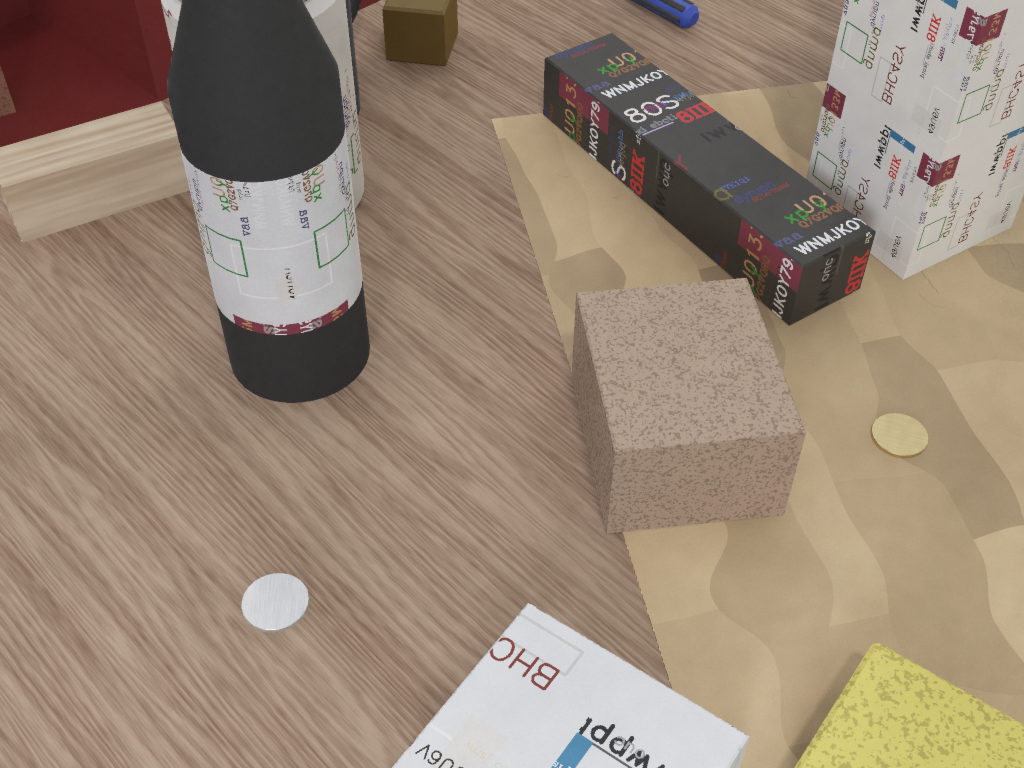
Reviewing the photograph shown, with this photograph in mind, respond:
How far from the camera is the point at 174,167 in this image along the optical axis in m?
0.605

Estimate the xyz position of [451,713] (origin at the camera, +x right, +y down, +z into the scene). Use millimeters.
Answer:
(-19, 104, 396)

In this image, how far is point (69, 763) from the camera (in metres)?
0.413

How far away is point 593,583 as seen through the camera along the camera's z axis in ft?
1.516

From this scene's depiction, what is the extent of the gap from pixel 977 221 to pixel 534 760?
0.339 meters

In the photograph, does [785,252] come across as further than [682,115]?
No

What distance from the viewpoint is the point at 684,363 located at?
18.43 inches

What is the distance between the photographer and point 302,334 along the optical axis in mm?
495

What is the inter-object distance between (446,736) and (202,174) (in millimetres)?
211

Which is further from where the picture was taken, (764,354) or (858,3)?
(858,3)

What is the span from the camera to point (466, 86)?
679 millimetres

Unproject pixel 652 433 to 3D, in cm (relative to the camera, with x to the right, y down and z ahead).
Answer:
(5.0, 1.8, 44.5)

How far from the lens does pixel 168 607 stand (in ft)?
1.491

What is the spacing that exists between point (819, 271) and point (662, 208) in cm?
9.3

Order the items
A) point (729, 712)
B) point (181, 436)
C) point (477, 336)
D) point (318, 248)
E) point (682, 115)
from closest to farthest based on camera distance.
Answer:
point (729, 712), point (318, 248), point (181, 436), point (477, 336), point (682, 115)

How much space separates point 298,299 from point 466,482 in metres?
0.097

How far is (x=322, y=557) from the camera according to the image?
470 millimetres
